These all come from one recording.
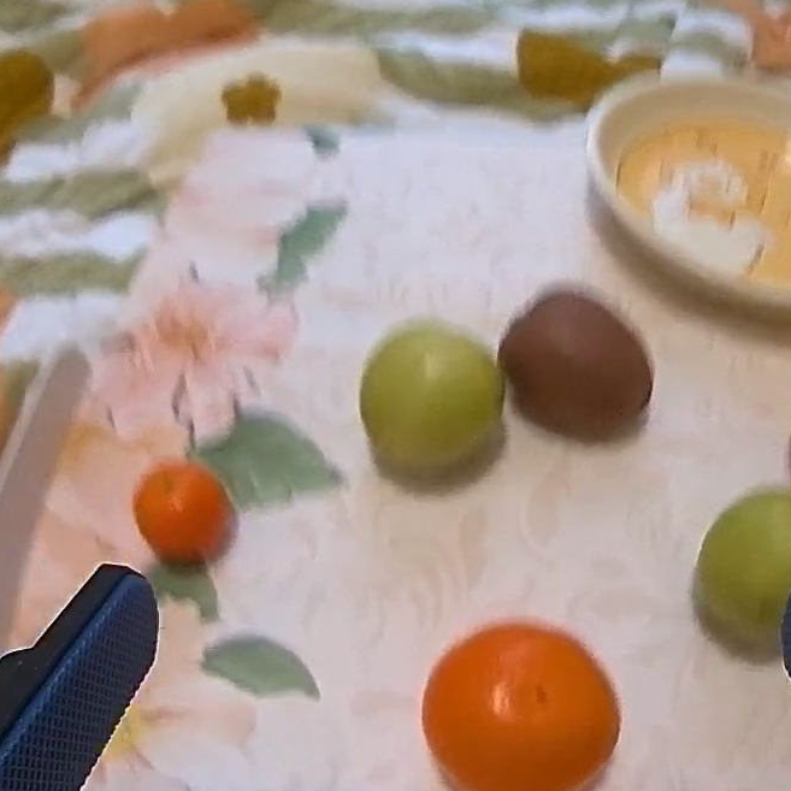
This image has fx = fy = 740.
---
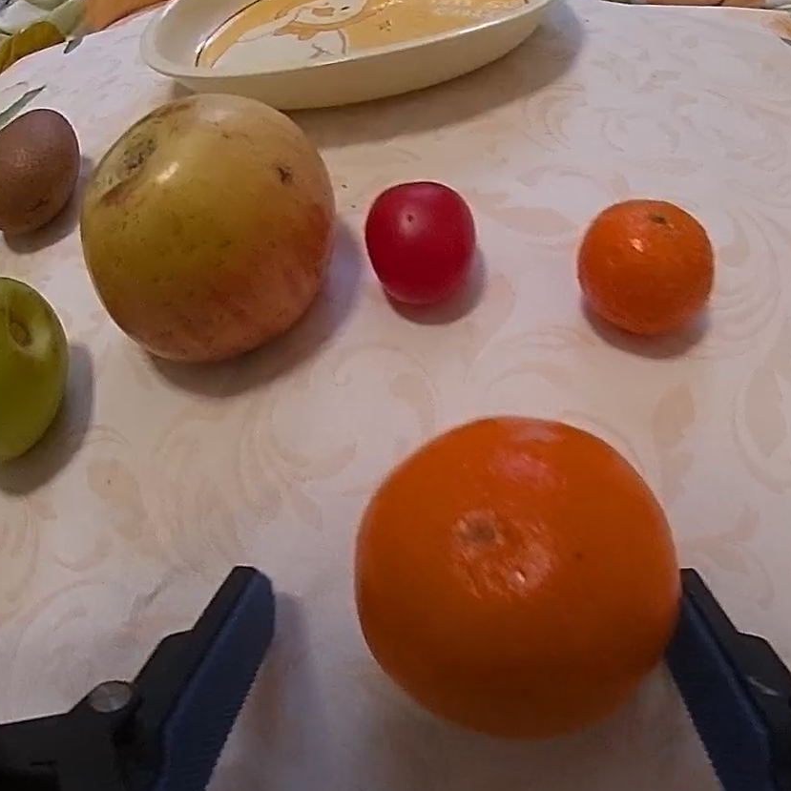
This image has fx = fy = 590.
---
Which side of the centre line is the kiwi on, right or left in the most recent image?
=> left
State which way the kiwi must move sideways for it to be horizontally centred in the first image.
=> left
